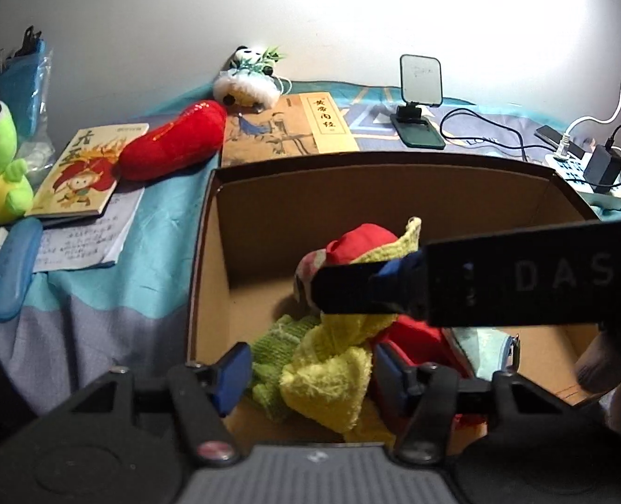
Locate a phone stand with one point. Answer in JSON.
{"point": [419, 100]}
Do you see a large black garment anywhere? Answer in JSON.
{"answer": false}
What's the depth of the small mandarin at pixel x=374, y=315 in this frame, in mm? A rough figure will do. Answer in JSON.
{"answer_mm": null}
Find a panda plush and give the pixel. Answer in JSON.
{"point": [249, 81]}
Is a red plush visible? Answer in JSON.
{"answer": true}
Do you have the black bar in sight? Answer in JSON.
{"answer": true}
